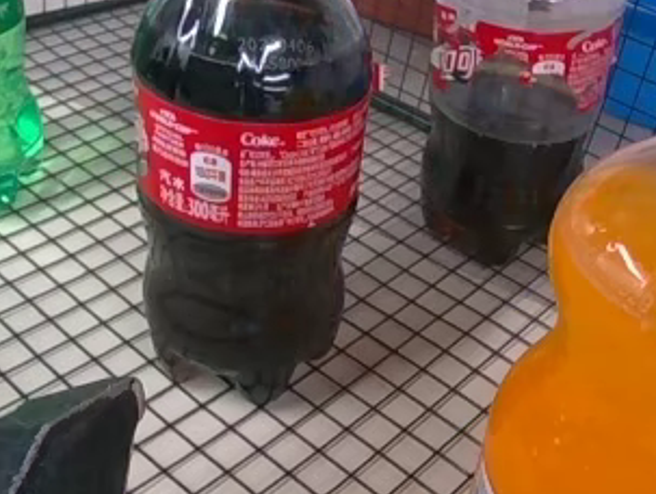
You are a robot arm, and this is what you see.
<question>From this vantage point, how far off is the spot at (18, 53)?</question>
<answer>Around 31.5 cm.</answer>
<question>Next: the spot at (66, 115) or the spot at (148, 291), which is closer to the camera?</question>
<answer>That would be the spot at (148, 291).</answer>
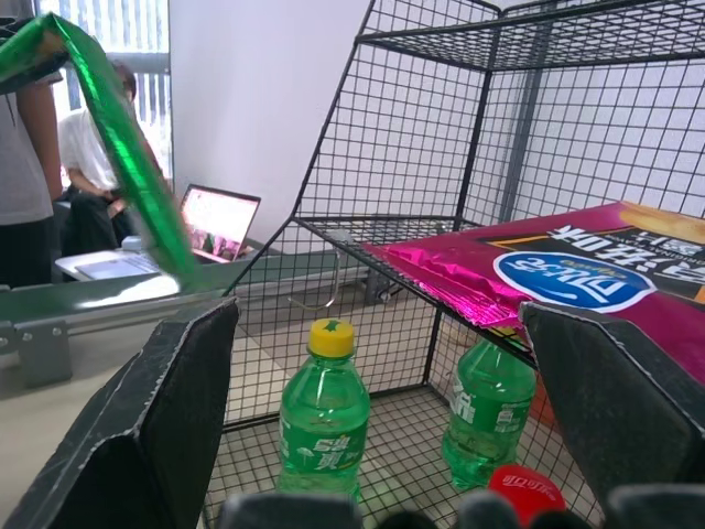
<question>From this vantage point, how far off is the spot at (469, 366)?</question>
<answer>Around 33.4 cm.</answer>
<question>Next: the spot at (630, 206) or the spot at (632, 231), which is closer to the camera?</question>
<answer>That would be the spot at (632, 231).</answer>
